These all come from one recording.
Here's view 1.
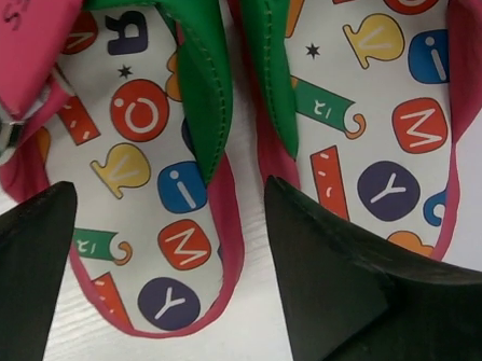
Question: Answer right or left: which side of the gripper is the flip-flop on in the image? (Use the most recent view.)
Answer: left

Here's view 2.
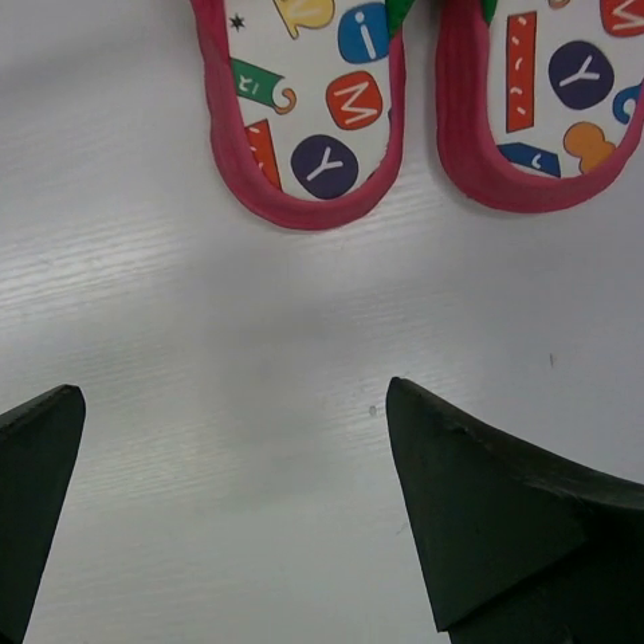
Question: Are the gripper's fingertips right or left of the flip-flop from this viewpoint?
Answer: left

